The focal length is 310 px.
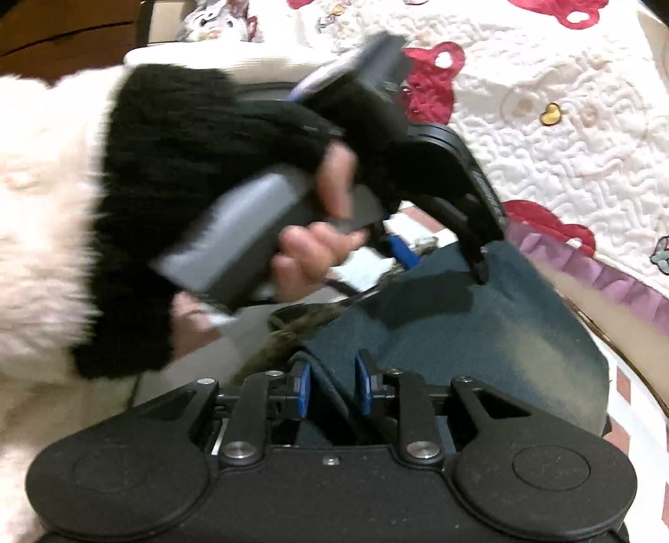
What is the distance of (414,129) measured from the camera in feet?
0.38

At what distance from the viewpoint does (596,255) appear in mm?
339

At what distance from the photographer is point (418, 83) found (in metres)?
0.45

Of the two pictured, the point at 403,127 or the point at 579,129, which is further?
the point at 579,129

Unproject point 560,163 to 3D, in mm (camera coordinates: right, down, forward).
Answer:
(320, -184, 338)

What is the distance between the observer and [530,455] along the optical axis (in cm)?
4.9

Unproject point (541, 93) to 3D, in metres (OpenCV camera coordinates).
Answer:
(0.296, -0.288, 0.315)

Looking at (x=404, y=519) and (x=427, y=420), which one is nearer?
(x=404, y=519)

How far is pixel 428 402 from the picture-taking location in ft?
0.26

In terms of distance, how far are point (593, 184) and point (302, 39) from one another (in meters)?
0.69

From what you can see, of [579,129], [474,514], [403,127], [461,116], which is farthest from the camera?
[461,116]

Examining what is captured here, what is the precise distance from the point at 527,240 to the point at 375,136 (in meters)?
0.41

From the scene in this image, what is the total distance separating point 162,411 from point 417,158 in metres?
0.13

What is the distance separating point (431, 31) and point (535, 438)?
602 mm

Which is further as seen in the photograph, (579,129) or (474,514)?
(579,129)

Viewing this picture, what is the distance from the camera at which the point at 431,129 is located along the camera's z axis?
113 millimetres

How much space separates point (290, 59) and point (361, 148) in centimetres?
30.9

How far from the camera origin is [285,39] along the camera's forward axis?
0.58 m

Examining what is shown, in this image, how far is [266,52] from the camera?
28.9 cm

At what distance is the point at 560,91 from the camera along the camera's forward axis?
291 millimetres

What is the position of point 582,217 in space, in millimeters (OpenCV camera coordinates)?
(352, -106, 340)

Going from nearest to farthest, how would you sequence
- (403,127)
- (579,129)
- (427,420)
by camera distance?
(427,420) → (403,127) → (579,129)

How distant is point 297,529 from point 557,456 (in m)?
0.05
